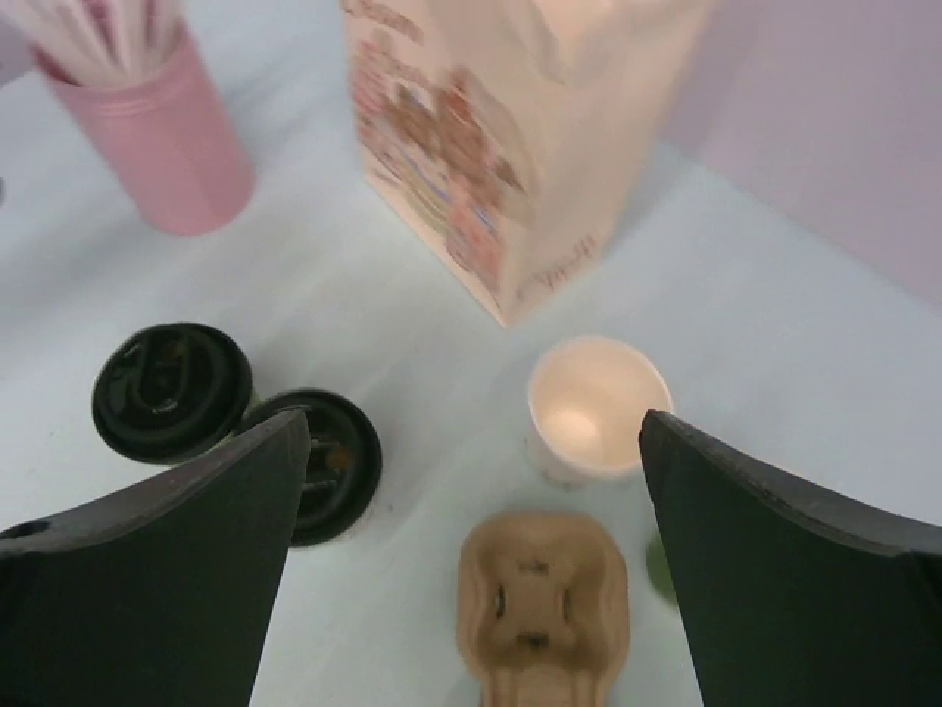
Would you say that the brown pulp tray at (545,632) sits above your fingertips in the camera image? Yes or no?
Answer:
no
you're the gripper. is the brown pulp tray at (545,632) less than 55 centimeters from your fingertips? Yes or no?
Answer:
yes
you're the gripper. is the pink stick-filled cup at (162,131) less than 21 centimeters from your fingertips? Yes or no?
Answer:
no
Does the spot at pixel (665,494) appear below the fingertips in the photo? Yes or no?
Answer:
yes
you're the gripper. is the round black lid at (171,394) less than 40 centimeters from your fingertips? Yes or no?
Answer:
yes
